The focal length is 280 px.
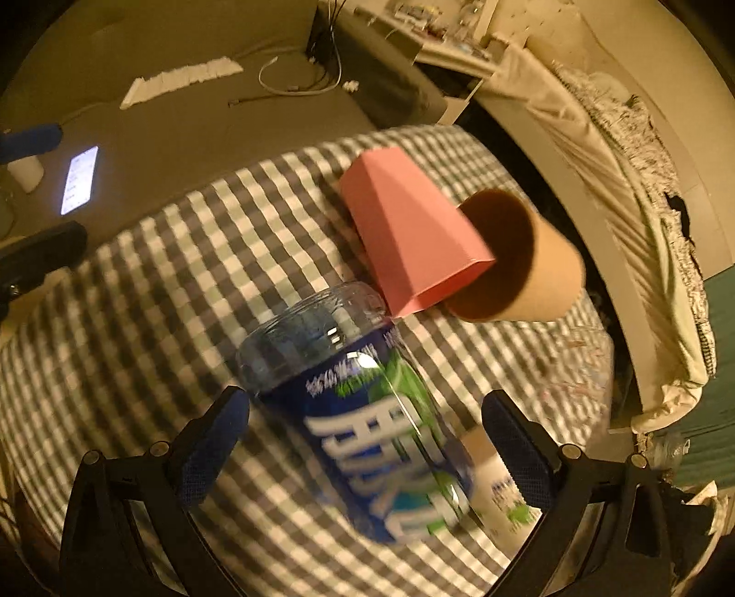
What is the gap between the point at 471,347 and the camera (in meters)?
0.195

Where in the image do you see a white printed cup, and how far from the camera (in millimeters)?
[501, 482], 117 millimeters

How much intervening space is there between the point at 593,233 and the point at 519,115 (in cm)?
58.2

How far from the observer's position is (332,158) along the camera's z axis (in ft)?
0.655

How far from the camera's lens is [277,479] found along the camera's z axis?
128 millimetres

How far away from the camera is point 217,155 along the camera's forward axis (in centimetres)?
39.8

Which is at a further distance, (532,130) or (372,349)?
(532,130)

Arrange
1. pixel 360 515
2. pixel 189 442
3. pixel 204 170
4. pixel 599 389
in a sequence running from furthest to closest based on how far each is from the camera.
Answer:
pixel 204 170 → pixel 599 389 → pixel 360 515 → pixel 189 442

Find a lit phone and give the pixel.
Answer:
(81, 179)

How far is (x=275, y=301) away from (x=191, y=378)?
0.214ft

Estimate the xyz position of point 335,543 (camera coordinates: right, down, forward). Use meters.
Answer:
(-0.019, 0.140, 0.125)

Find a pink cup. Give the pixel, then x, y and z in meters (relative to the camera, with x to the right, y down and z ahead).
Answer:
[409,230], at (0.021, -0.040, 0.139)

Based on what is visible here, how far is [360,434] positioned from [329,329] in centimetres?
3.8

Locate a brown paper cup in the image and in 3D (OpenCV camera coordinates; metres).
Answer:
(515, 257), at (0.086, -0.029, 0.148)

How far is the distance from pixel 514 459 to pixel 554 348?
200mm

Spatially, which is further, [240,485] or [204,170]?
[204,170]

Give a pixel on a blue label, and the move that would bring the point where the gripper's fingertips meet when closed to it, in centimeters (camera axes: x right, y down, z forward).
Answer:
[363,413], offset (-0.2, -0.1, -3.8)

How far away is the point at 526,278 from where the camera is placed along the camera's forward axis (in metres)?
0.132

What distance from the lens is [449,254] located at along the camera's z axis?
5.14 inches

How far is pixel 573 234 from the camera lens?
1119 millimetres

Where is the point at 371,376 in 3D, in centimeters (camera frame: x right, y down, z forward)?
(0.2, 2.3, 9.4)

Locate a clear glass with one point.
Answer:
(579, 368)

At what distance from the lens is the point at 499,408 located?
9.7 centimetres
